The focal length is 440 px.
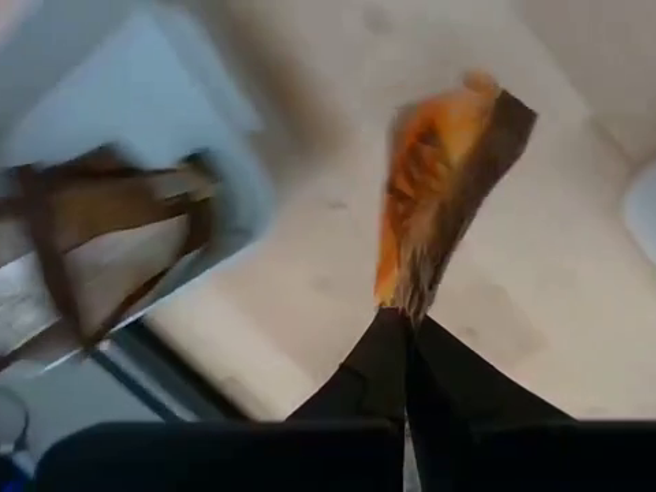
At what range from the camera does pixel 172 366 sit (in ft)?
1.057

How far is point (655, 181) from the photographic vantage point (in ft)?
0.630

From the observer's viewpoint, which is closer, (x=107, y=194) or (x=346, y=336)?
(x=107, y=194)

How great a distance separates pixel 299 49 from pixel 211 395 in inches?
9.49

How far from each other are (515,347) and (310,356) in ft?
0.435

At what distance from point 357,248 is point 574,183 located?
0.123 metres

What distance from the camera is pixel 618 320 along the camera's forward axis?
24.0 cm

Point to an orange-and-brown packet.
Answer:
[439, 178]

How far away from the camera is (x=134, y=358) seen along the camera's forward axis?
31.9cm

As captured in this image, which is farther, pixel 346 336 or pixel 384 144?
pixel 346 336

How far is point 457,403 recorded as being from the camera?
0.200ft

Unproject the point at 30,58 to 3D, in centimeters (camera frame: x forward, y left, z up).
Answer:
(26.9, 17.0, 10.8)

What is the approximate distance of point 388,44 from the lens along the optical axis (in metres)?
0.218

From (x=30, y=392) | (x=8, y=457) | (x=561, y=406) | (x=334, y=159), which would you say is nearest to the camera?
(x=334, y=159)

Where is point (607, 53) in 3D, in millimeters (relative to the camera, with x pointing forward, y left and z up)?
(196, -131, 90)

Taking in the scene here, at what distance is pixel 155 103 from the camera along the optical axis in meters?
0.259

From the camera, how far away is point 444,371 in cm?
7.1

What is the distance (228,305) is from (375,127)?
152 mm
